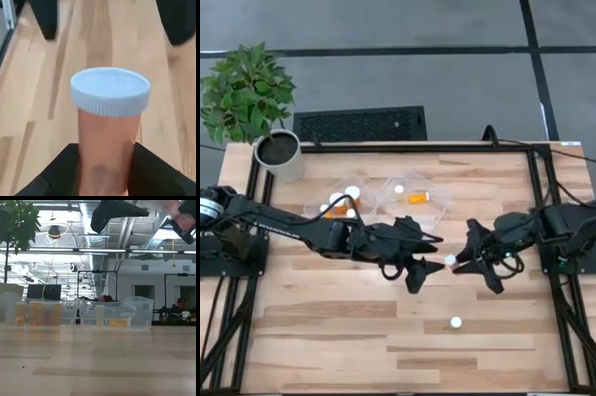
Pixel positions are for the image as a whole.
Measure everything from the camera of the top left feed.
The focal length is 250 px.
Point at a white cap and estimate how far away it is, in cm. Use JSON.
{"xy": [110, 90], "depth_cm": 7.4}
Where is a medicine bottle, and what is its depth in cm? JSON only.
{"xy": [109, 142], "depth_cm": 8.2}
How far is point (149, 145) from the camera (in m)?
0.316
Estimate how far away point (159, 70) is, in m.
0.381
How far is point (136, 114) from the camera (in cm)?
7.6
